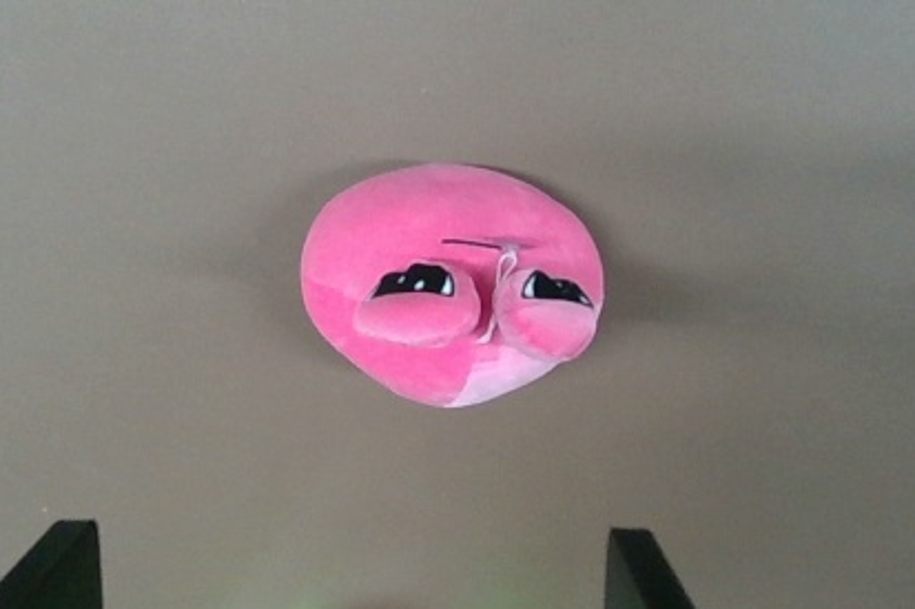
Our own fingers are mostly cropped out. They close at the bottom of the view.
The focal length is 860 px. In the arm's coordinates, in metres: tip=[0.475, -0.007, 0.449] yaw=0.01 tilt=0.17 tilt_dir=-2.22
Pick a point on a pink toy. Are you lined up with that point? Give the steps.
Pink toy: pixel (453, 280)
Going straight down, the gripper lands at: (447, 244)
Error right in the picture ~ 0.005 m
Error up in the picture ~ -0.010 m
Picture right, in the arm's axes = (cos(yaw), sin(yaw)) = (cos(0.01), sin(0.01)) = (1.000, 0.010)
Picture up, in the arm's axes = (-sin(yaw), cos(yaw)) = (-0.010, 1.000)
Move = error right * picture right + error up * picture up = 0.005 * (1.000, 0.010) + (-0.010) * (-0.010, 1.000) = (0.005, -0.010) m
Goal = tip + move = (0.475, -0.007) + (0.005, -0.010) = (0.480, -0.017) m
Distance to move = sqrt(0.005**2 + (-0.010)**2) = 0.011 m
Lined up (within 0.02 m)? 0.011 < 0.02, so yes
